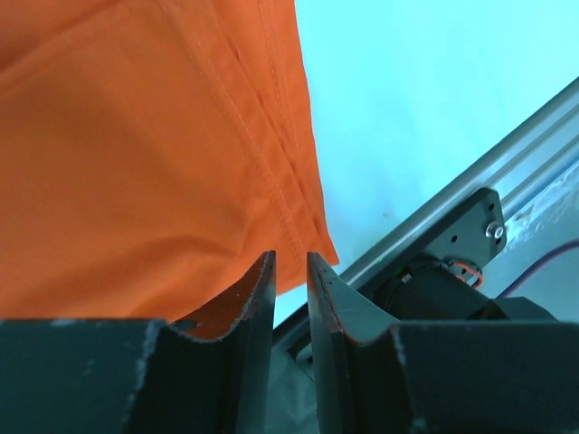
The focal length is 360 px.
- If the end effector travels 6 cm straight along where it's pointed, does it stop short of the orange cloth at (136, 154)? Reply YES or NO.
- NO.
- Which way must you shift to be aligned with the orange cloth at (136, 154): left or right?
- Left.
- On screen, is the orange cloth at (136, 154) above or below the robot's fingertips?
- Above.
